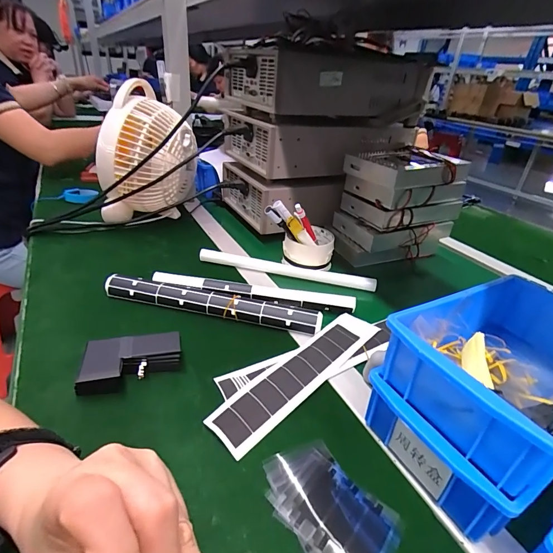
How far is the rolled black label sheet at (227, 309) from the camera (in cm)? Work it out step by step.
Opposite edges: (105, 284), (321, 324)
True size ≈ 29.4 cm
Apparent size = √((321 - 105)² + (324 - 284)²) = 220 px
Focal length ≈ 350 px
Depth = focal length × true size / apparent size = 350 × 29.4 / 220 = 46.8 cm
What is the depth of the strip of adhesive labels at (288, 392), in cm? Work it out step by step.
Opposite edges: (221, 441), (359, 318)
True size ≈ 20.5 cm
Apparent size = √((359 - 221)² + (441 - 318)²) = 185 px
Depth = focal length × true size / apparent size = 350 × 20.5 / 185 = 38.8 cm
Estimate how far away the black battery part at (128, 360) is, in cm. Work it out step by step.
Opposite edges: (79, 369), (182, 356)
True size ≈ 10.9 cm
Apparent size = √((182 - 79)² + (369 - 356)²) = 104 px
Depth = focal length × true size / apparent size = 350 × 10.9 / 104 = 36.7 cm
